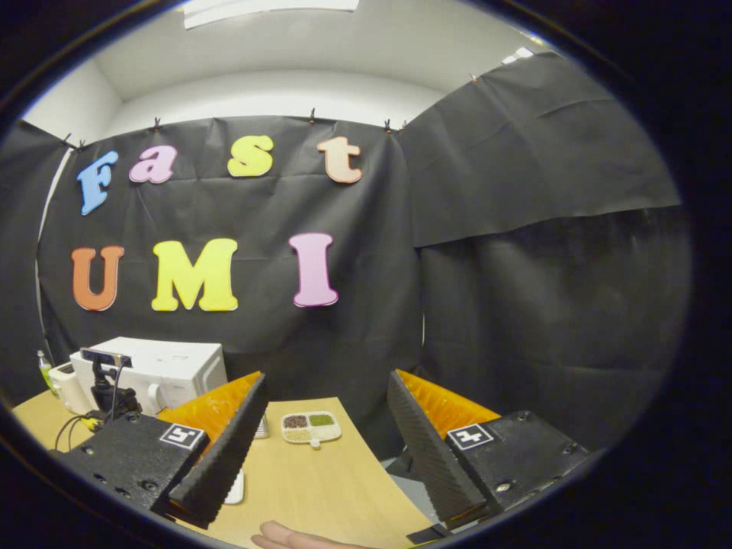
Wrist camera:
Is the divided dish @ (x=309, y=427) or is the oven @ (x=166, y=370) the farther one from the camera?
The divided dish.
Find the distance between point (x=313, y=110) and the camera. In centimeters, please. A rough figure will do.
98 cm.
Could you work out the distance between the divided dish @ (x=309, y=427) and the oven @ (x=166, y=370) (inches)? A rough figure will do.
17 in.
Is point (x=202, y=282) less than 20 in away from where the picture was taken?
No.
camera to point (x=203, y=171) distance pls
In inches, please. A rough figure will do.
30 in.
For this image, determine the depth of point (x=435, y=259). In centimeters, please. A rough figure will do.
94 cm.
